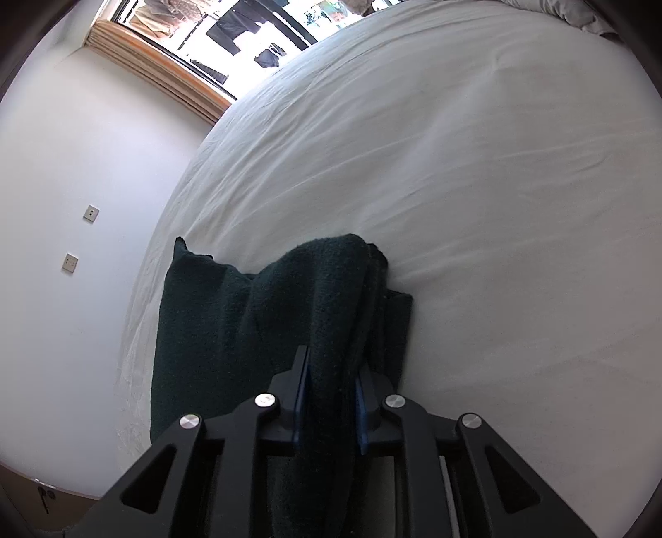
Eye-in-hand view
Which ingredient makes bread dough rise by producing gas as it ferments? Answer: Yeast
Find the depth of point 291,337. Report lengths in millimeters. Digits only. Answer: 143
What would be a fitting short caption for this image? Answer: Gripper grasping folded dark fabric
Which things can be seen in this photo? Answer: Gripper, dark green cloth, white sheet, wall, curtain, window, hanging clothes
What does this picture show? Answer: A black two-fingered gripper closes on a folded dark green cloth lying on a white-sheeted bed, with a window and hanging laundry in the background.
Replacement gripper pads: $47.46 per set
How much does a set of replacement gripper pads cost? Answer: A set of replacement gripper pads costs $47.46.
